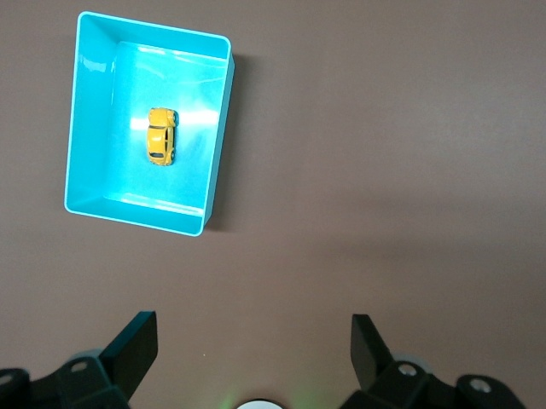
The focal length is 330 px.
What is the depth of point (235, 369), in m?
0.708
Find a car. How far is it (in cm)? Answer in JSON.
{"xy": [162, 118], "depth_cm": 60.0}
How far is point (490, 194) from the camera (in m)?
0.625
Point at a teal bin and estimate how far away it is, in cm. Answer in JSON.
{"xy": [135, 67], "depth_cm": 61.0}
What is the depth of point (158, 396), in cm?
72.7
